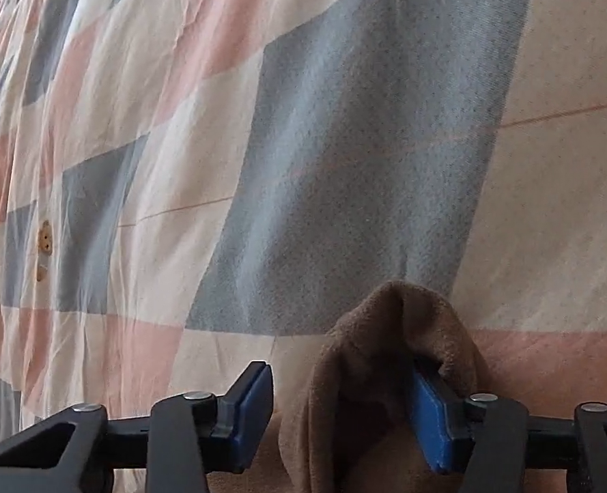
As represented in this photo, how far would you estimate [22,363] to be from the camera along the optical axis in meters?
0.561

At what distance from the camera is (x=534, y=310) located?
0.134 metres

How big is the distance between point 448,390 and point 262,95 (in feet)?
0.486

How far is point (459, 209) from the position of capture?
5.88 inches

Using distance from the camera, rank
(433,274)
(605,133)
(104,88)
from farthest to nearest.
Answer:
(104,88) > (433,274) > (605,133)

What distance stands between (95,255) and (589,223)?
335 millimetres

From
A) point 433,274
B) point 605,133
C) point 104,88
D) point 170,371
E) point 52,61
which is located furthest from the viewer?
point 52,61

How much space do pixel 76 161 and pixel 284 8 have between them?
257 mm

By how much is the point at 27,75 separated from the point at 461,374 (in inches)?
24.01

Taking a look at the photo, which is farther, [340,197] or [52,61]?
[52,61]

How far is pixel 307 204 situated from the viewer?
0.635 feet

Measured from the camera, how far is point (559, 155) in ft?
0.409

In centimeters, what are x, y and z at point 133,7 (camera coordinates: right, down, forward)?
(-12.1, -16.8, 31.8)

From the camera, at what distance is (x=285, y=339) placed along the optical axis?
206mm

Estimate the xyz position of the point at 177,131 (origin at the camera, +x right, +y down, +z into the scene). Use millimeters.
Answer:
(-68, -62, 266)

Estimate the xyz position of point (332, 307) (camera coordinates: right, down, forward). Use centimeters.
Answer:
(1.1, 2.3, 18.9)

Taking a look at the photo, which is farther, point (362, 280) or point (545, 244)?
point (362, 280)

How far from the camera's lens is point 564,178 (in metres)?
0.125

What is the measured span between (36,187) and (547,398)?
512 mm

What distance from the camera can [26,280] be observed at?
20.50 inches

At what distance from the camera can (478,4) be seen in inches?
5.22

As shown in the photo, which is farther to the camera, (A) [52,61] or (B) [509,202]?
(A) [52,61]

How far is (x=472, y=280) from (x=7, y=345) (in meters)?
0.665
